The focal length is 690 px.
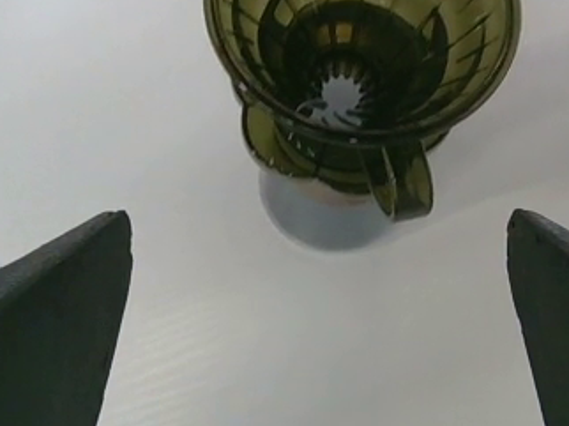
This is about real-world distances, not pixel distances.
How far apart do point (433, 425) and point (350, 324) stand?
0.07 m

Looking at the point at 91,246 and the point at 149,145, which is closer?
the point at 91,246

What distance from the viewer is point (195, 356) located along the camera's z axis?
0.40 metres

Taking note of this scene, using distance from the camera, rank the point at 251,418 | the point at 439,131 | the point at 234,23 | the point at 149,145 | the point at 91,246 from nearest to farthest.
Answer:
the point at 91,246, the point at 439,131, the point at 234,23, the point at 251,418, the point at 149,145

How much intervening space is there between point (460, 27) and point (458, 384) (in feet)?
0.72

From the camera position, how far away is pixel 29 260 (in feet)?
0.38

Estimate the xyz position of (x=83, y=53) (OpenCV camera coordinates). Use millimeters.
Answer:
(-130, -103, 447)

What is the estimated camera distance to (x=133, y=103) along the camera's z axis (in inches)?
17.20

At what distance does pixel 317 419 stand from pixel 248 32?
226 mm

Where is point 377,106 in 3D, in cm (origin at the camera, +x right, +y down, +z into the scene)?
(3.8, -4.4, 28.3)

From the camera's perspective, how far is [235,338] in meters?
0.40

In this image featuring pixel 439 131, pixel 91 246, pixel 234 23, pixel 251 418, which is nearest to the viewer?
pixel 91 246

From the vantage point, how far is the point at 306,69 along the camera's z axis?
0.941 feet

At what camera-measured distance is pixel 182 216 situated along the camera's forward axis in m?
0.42

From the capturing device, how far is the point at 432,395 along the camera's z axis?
0.39 meters

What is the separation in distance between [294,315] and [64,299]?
29.1 cm

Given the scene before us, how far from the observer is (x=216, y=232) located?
414mm

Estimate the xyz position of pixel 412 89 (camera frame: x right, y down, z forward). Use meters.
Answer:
(0.050, -0.048, 0.265)

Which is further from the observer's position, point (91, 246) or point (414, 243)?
point (414, 243)

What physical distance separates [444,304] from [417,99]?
17.8cm

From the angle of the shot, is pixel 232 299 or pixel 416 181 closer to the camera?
pixel 416 181

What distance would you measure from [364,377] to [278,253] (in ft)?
0.28

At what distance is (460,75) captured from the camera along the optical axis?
23.7 centimetres
